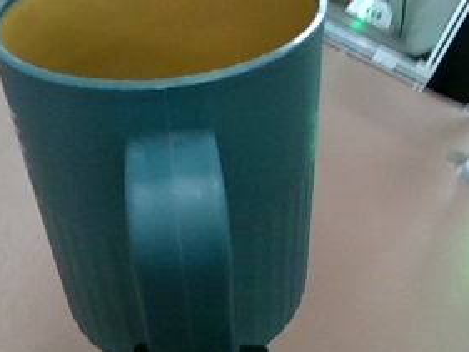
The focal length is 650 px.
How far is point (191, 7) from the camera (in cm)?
18.4
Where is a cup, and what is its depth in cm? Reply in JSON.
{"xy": [159, 181], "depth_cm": 11.7}
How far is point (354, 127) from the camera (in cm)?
90.1
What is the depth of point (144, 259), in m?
0.114
